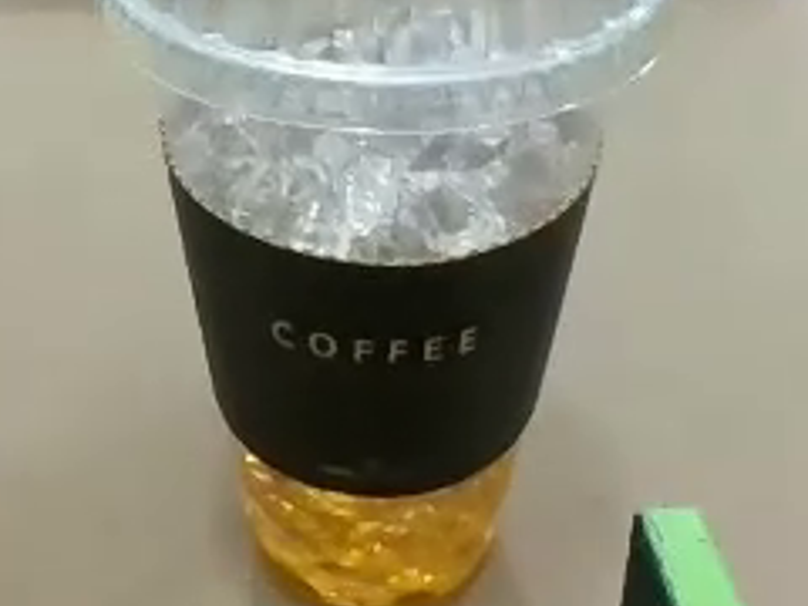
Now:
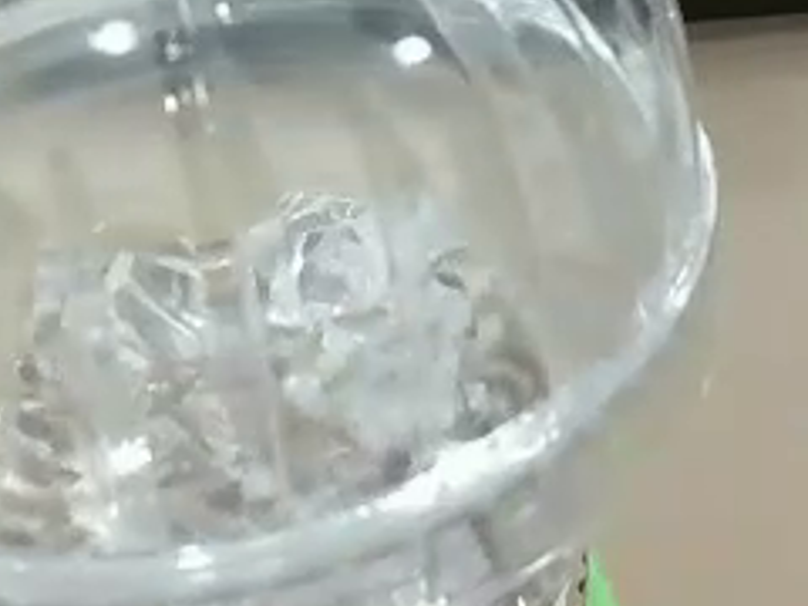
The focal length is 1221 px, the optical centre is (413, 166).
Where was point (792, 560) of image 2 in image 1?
[655, 315]
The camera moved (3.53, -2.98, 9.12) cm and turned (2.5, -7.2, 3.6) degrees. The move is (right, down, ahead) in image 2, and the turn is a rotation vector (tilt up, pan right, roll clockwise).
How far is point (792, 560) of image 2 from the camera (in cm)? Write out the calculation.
In image 1: (655, 315)
Lens distortion: too large to triangulate
Depth by eye ≈ 23.4 cm
